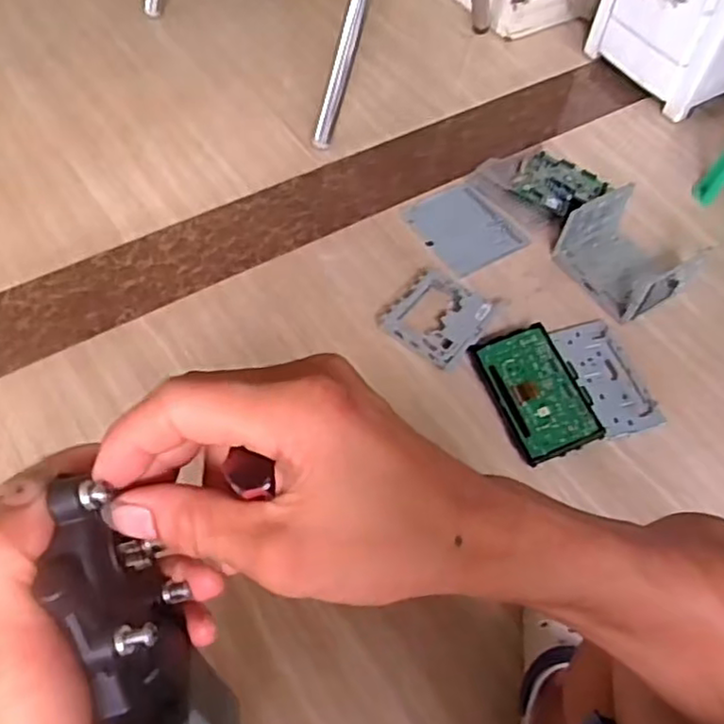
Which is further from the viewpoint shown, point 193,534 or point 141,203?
point 141,203

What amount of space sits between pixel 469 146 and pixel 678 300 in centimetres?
45.5

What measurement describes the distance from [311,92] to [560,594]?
3.970 feet

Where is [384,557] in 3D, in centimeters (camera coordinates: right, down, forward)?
(0.8, 6.4, 21.7)

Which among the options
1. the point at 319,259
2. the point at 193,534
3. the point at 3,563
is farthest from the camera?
the point at 319,259

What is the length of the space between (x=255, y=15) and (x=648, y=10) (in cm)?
74.3

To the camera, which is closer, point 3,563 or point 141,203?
point 3,563

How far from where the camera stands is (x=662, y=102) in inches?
49.89

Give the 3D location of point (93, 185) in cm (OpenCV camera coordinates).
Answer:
(-43.4, -28.2, 115.8)

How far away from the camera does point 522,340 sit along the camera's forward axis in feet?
3.260

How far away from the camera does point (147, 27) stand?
1.423m

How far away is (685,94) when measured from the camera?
122.6 cm

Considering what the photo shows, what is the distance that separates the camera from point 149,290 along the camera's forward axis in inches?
41.89

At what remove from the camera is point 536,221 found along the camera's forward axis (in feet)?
3.784

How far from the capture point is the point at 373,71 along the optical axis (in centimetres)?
139.7

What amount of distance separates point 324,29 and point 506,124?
0.406m

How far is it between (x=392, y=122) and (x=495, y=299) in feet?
1.481

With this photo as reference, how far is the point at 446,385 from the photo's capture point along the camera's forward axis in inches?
37.98

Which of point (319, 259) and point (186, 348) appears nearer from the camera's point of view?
point (186, 348)

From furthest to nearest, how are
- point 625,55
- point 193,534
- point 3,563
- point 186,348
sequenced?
point 625,55 > point 186,348 > point 193,534 > point 3,563

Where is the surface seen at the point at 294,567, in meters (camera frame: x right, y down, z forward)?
(-0.021, 0.065, 0.209)

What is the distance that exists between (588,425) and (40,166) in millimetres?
973

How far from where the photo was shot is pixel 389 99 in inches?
52.52
